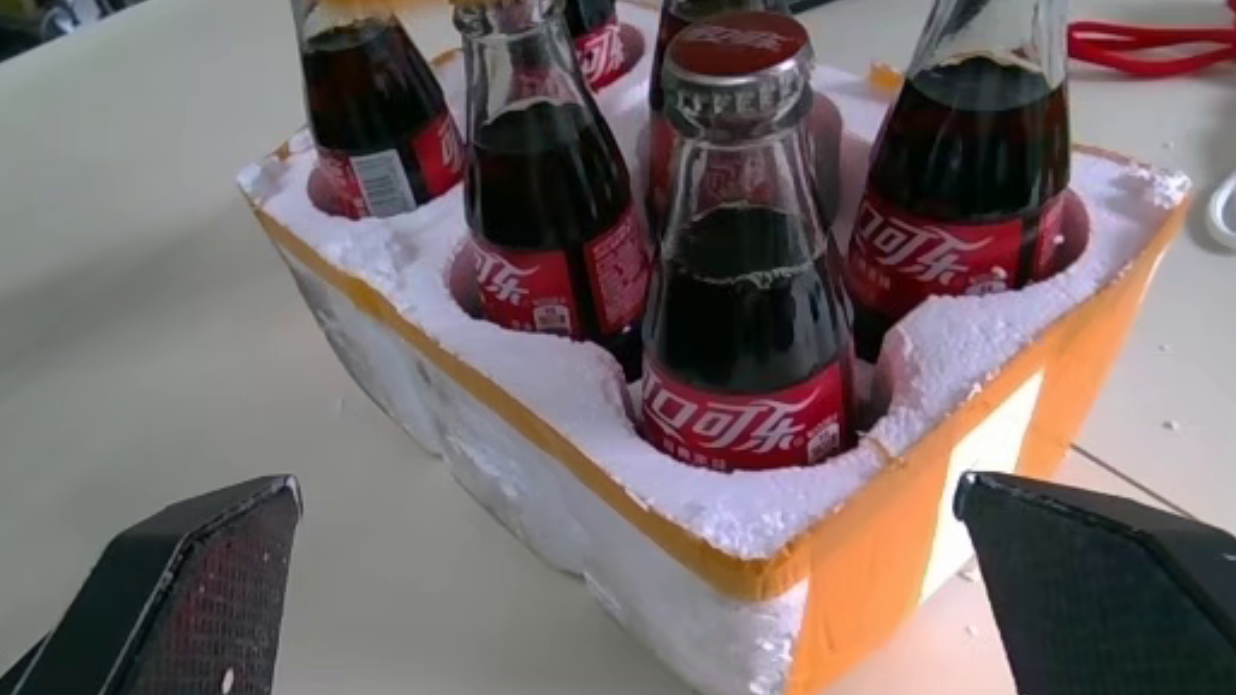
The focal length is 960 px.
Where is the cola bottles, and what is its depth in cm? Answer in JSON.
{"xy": [741, 289], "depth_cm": 19.3}
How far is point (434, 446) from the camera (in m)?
0.355
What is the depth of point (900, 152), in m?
0.234
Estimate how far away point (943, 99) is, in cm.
22.2
